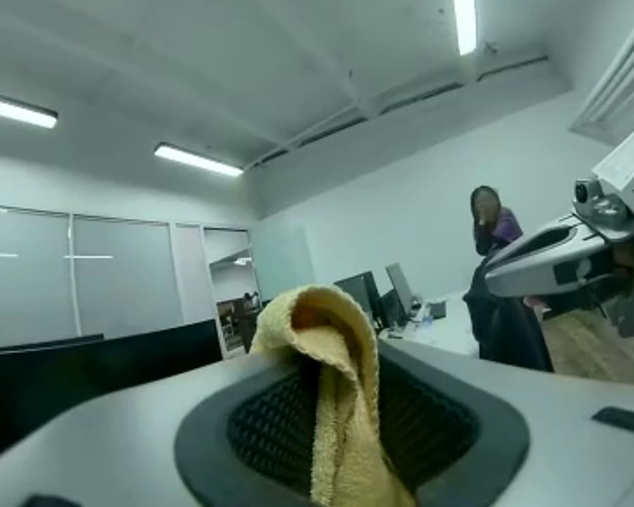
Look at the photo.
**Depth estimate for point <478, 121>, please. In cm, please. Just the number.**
288

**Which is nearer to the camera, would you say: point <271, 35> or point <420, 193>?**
point <271, 35>

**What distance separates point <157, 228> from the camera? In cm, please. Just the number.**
303

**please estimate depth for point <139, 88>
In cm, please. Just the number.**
232

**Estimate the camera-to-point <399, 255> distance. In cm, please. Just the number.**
345

